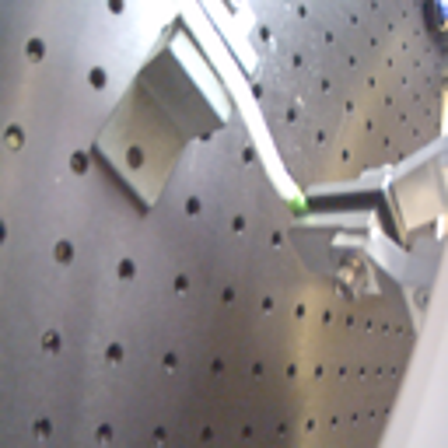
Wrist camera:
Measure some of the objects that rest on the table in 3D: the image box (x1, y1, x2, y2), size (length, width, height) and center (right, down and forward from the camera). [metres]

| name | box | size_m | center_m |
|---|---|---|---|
| metal angle bracket | [94, 21, 231, 210] | [0.038, 0.031, 0.029] | [-0.023, -0.028, 0.129] |

